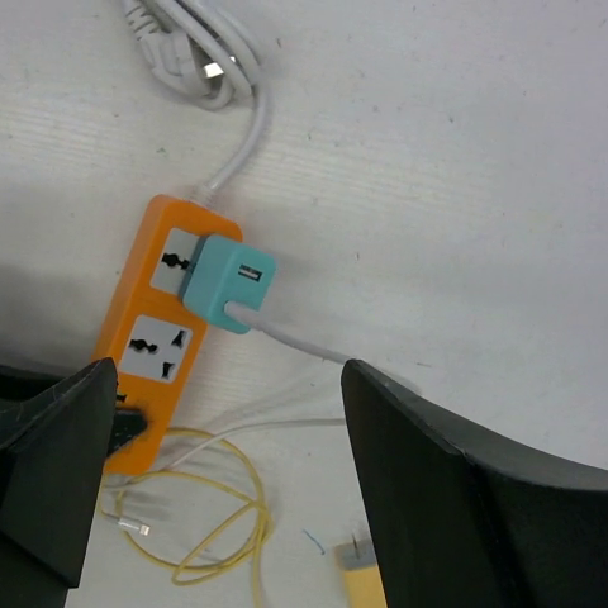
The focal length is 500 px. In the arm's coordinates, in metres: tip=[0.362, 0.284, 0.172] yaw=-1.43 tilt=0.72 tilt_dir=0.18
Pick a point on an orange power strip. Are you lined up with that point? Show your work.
Orange power strip: pixel (151, 336)
Where the gripper would land if lowered straight down: (236, 323)
Offset right in the image ~ -0.047 m
Offset up in the image ~ -0.013 m
Image right, in the arm's axes = (cos(yaw), sin(yaw)) = (cos(-1.43), sin(-1.43)) = (0.140, -0.990)
Image up, in the arm's axes = (-sin(yaw), cos(yaw)) = (0.990, 0.140)
Move = offset right * image right + offset up * image up = -0.047 * (0.140, -0.990) + (-0.013) * (0.990, 0.140) = (-0.019, 0.045) m
Target = tip + move = (0.362, 0.284) + (-0.019, 0.045) = (0.343, 0.329) m
Length of the move = sqrt((-0.019)**2 + 0.045**2) = 0.049 m
Lined up (within 0.02 m)? 0.049 >= 0.02, so no
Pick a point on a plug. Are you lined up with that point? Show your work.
Plug: pixel (232, 271)
Where the gripper would land if lowered straight down: (236, 323)
Offset right in the image ~ -0.002 m
Offset up in the image ~ 0.023 m
Image right, in the arm's axes = (cos(yaw), sin(yaw)) = (cos(-1.43), sin(-1.43)) = (0.140, -0.990)
Image up, in the arm's axes = (-sin(yaw), cos(yaw)) = (0.990, 0.140)
Move = offset right * image right + offset up * image up = -0.002 * (0.140, -0.990) + 0.023 * (0.990, 0.140) = (0.022, 0.005) m
Target = tip + move = (0.362, 0.284) + (0.022, 0.005) = (0.384, 0.289) m
Length of the move = sqrt(0.022**2 + 0.005**2) = 0.023 m
Lined up (within 0.02 m)? 0.023 >= 0.02, so no
